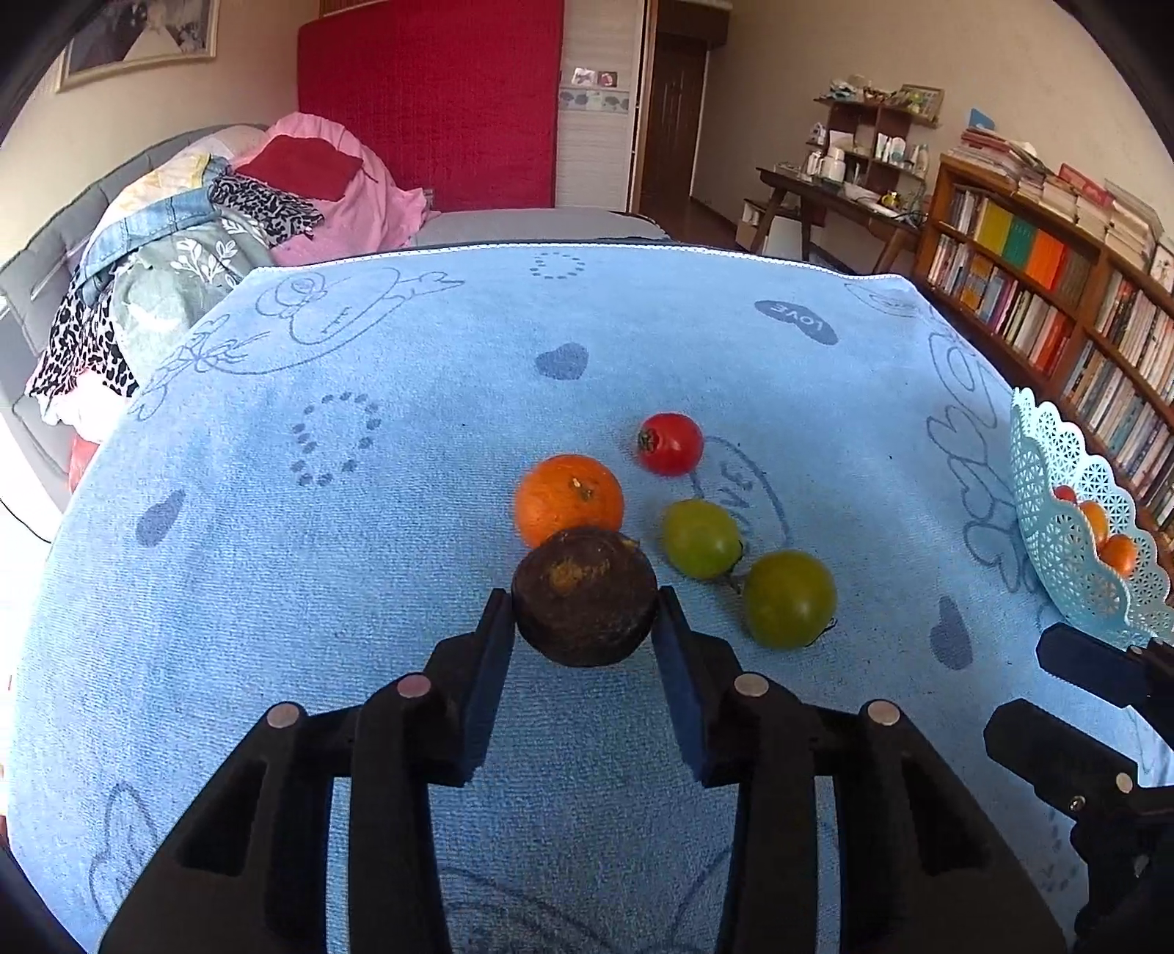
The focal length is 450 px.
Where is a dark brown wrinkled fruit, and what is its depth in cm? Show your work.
Pixel: (585, 591)
Opposite edges: (512, 596), (656, 596)
Size in pixels = 656 - 512 = 144 px
Physical size ≈ 3.8 cm
Distance from the camera = focal length · physical size / size in pixels = 450 · 3.8 / 144 = 11.9 cm
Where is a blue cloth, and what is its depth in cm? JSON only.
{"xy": [291, 514], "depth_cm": 16.5}
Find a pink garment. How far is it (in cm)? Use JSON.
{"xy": [376, 216], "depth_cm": 127.0}
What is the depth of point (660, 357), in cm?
26.4
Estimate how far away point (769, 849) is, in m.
0.042
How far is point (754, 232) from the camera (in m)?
2.447
